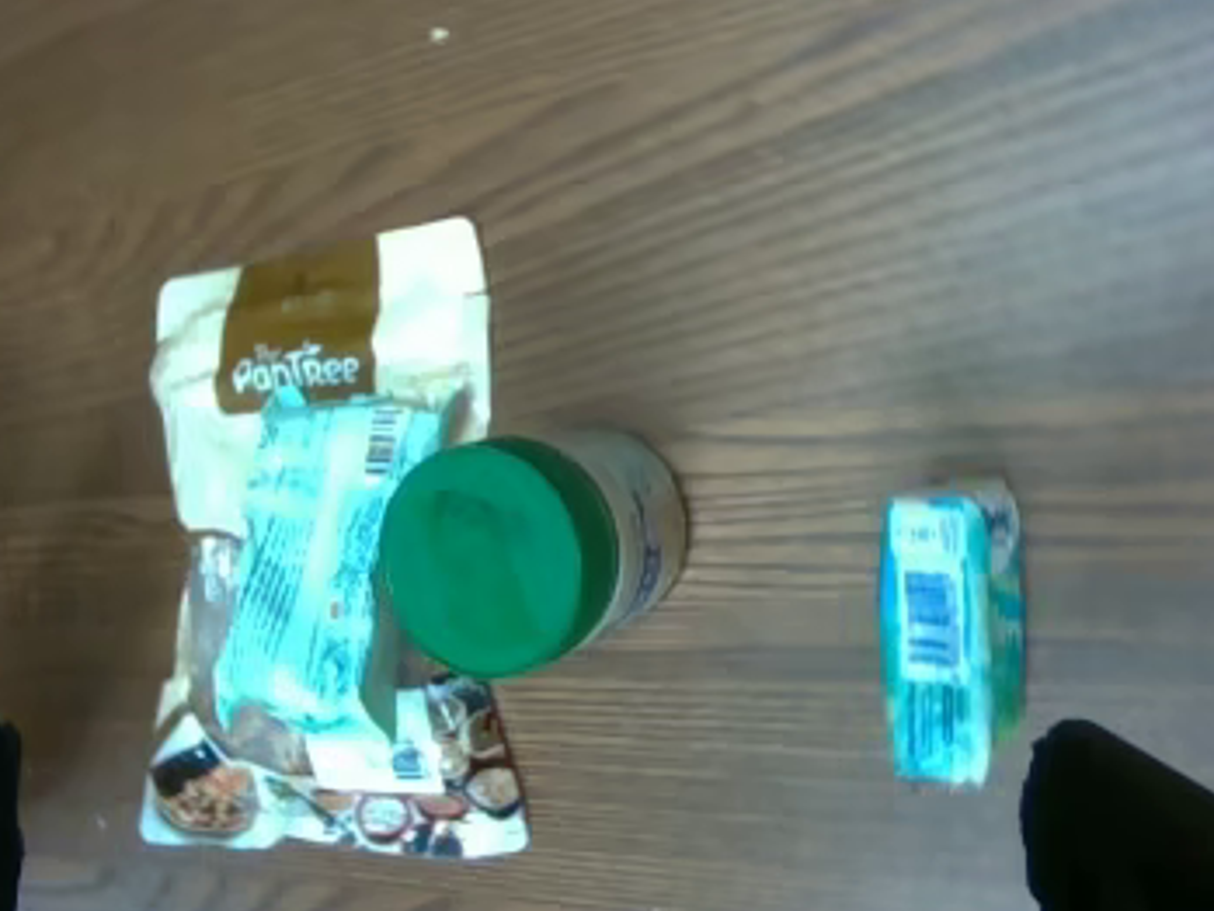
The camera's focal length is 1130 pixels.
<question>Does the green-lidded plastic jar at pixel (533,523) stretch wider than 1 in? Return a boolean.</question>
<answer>true</answer>
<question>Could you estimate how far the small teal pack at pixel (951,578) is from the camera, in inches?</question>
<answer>about 11.3 in</answer>
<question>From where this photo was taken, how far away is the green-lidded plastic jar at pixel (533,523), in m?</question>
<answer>about 0.307 m</answer>
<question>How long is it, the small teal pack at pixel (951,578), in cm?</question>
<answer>about 7.7 cm</answer>
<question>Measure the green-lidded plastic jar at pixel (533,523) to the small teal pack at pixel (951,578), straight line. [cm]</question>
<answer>about 10.9 cm</answer>
